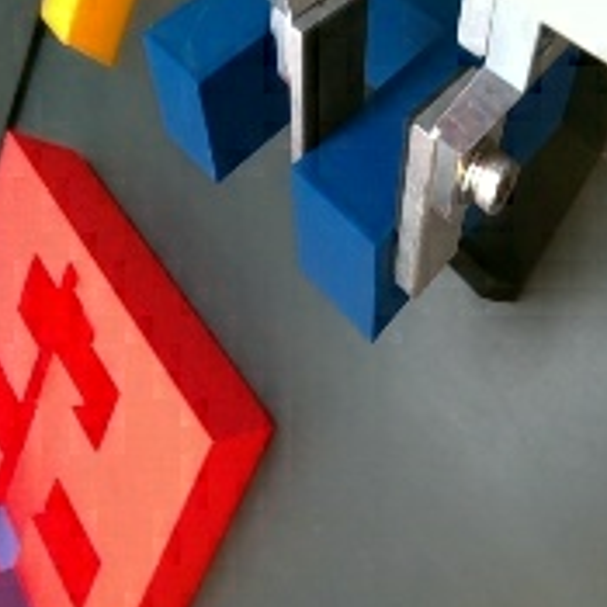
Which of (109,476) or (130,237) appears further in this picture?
(130,237)

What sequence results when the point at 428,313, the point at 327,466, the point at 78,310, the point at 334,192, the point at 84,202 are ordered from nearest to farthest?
the point at 334,192, the point at 428,313, the point at 327,466, the point at 84,202, the point at 78,310

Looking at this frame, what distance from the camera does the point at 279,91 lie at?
0.647 ft

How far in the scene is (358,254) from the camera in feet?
0.466

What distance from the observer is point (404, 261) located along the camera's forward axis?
135 millimetres

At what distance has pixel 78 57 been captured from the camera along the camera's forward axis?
42.1 cm

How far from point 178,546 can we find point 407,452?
0.417 ft

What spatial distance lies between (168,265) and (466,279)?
21.9 centimetres

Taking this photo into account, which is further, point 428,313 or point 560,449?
point 428,313

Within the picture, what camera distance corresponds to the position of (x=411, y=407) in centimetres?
26.2

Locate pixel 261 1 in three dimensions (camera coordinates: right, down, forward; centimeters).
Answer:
(-1.4, -7.8, 18.9)

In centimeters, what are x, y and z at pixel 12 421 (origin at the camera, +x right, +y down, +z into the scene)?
(-20.1, 6.2, 38.6)

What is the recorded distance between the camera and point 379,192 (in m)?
0.144

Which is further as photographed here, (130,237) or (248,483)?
(130,237)

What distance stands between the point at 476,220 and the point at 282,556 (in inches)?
6.95

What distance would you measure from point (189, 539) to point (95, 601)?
2.59 inches

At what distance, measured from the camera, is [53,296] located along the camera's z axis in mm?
375

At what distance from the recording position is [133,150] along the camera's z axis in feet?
1.253

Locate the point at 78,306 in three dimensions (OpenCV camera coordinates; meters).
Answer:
(-0.157, 0.002, 0.389)

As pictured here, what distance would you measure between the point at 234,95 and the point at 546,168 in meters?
0.131

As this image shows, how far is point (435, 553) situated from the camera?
25.3 cm

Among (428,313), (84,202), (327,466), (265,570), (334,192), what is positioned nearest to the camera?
(334,192)

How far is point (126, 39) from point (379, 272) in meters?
0.315
